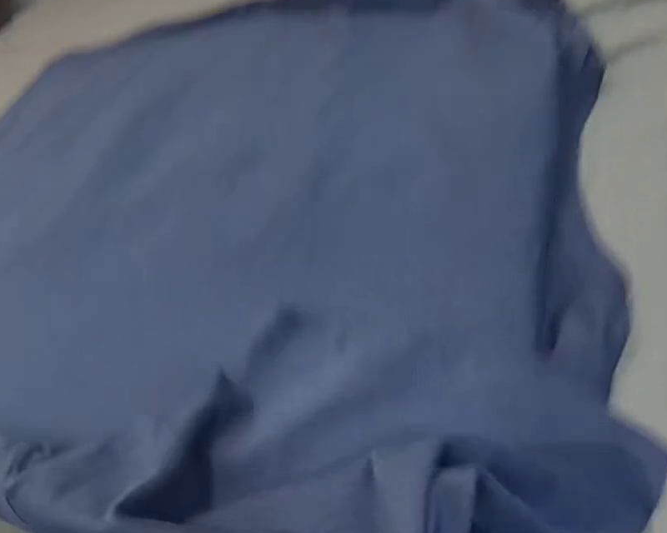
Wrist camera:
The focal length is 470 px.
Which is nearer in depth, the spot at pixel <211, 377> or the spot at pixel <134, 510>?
The spot at pixel <134, 510>.

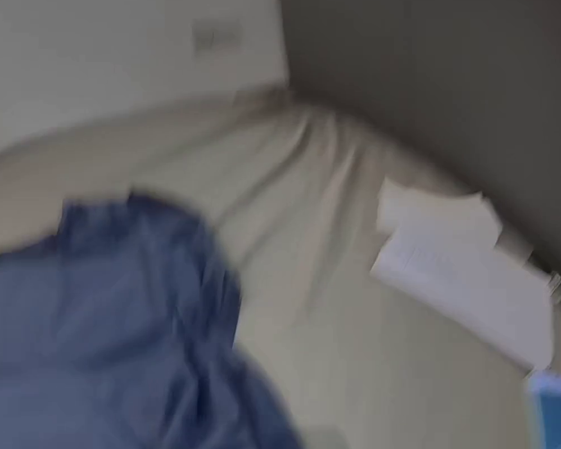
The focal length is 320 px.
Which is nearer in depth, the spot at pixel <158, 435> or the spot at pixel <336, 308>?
The spot at pixel <158, 435>.

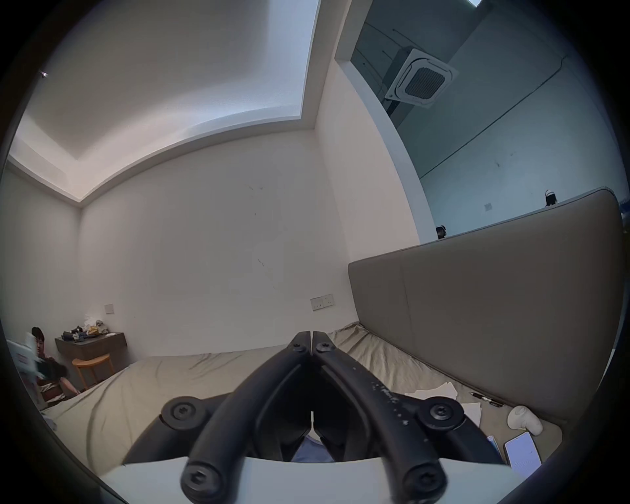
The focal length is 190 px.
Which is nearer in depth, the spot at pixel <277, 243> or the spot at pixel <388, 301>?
The spot at pixel <388, 301>.

